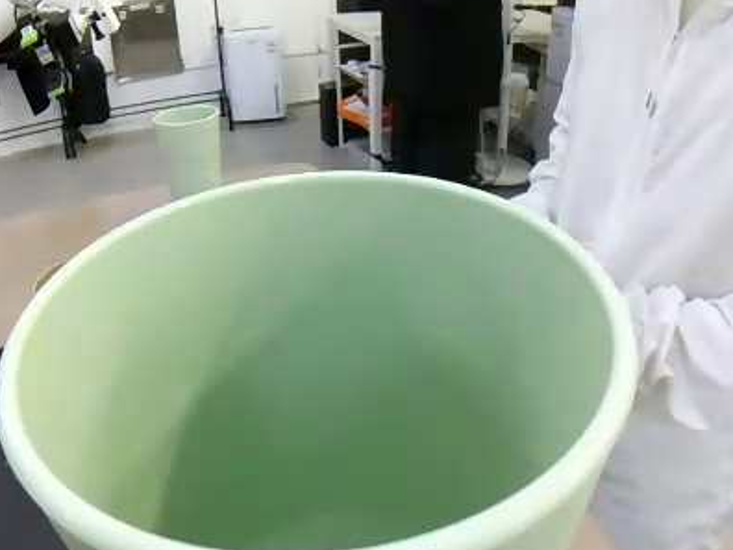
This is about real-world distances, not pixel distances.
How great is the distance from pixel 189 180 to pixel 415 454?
779mm

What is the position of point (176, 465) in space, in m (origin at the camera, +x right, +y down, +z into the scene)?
(-0.037, 0.036, 0.122)

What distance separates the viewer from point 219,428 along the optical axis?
12.8 cm

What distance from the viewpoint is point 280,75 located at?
4054 mm

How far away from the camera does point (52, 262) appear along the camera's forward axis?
84.0cm

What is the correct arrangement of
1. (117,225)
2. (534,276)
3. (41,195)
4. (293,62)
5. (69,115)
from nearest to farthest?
(534,276), (117,225), (41,195), (69,115), (293,62)

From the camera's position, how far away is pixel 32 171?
3.609 meters

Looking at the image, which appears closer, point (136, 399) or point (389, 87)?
point (136, 399)

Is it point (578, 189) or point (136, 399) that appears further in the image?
point (578, 189)

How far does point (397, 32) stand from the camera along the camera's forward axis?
2.250 metres

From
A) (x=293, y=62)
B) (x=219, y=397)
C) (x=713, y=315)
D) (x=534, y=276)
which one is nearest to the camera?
(x=534, y=276)

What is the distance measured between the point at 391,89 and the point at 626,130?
1.883m

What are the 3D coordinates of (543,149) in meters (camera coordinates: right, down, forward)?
(0.894, -0.645, 3.297)

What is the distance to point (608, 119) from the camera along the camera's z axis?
2.079ft

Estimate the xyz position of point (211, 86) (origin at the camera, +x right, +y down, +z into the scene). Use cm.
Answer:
(-97.8, -123.4, 416.0)

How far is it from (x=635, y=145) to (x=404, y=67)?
1.783 meters

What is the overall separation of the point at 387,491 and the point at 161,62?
4.253m

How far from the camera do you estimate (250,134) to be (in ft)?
12.881

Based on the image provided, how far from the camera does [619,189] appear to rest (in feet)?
2.048

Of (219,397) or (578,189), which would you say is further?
(578,189)

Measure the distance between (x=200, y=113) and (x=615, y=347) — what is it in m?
0.834

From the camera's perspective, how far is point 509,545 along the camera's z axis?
0.059 meters

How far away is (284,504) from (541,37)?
351.1 cm
